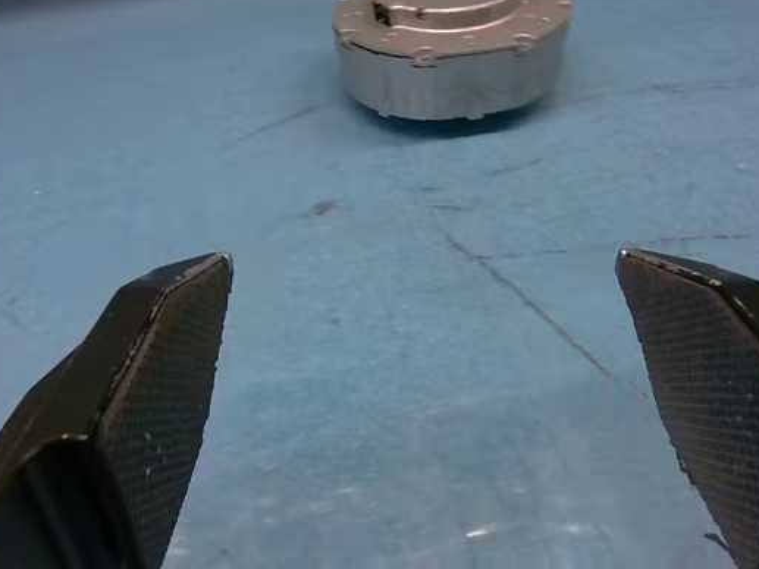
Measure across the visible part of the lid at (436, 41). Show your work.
Physical span ≈ 8.9 cm
Edges: (335, 41), (564, 41)
Span in the image = 564 - 335 = 229 px
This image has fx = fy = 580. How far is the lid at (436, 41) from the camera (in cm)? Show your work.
Depth = focal length · physical span / span in the image = 580 · 8.9 / 229 = 22.5 cm
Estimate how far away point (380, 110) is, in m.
0.230
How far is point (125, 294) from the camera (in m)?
0.079
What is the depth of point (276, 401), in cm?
14.4
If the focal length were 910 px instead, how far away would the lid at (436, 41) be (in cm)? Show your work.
Depth = focal length · physical span / span in the image = 910 · 8.9 / 229 = 35.4 cm
